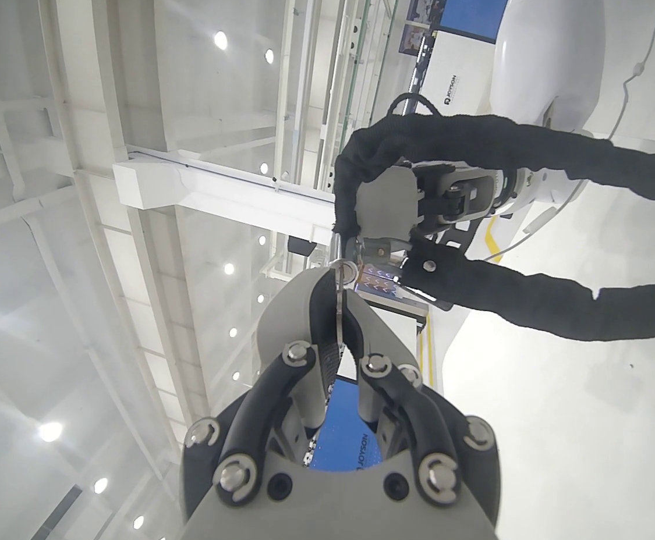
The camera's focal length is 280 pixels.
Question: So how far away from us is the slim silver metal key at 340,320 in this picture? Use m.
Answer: Roughly 0.113 m.

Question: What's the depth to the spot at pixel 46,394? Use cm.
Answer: Roughly 360.2 cm.

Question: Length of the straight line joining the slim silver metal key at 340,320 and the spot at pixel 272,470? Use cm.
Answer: Roughly 6.1 cm.

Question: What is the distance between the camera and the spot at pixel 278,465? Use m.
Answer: Roughly 0.062 m.

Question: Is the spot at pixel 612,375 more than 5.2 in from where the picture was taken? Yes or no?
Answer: Yes.

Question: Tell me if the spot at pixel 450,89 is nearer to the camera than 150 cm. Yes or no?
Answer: No.

